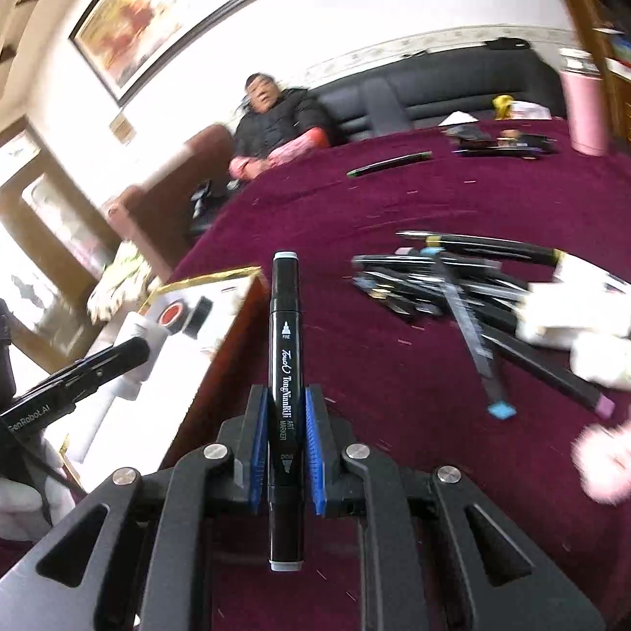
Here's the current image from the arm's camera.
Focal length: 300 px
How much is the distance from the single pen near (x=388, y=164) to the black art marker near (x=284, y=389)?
44.9 centimetres
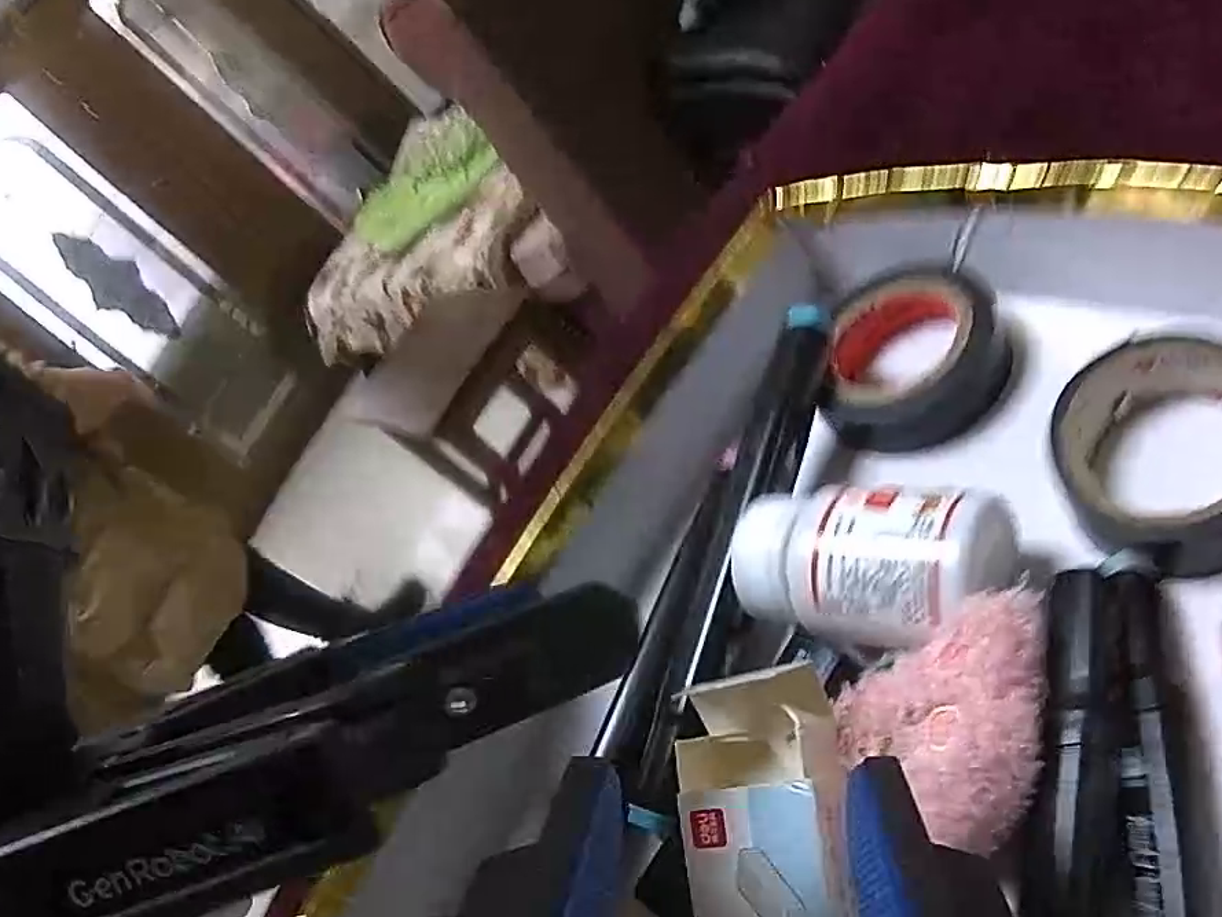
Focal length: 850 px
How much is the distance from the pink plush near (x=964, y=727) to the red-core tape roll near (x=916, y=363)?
11.3 centimetres
